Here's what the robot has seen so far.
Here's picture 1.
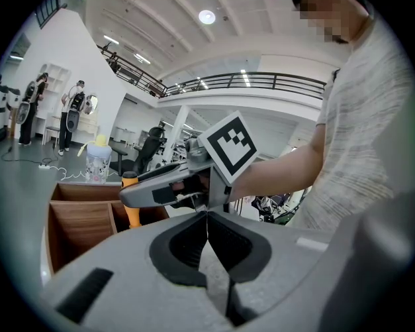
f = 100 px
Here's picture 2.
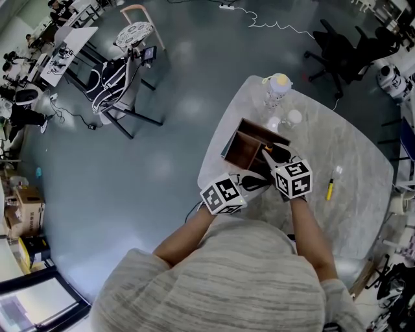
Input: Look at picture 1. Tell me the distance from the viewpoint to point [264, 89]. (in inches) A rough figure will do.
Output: 68 inches
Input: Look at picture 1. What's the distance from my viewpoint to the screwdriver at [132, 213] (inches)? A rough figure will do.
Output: 5 inches
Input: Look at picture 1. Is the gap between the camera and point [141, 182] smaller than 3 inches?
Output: no
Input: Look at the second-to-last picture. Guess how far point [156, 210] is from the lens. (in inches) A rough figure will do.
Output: 7 inches
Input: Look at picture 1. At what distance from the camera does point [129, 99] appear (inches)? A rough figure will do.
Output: 134 inches
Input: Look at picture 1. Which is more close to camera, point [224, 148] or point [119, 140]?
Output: point [224, 148]
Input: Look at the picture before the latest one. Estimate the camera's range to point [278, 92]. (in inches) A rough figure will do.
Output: 62 inches
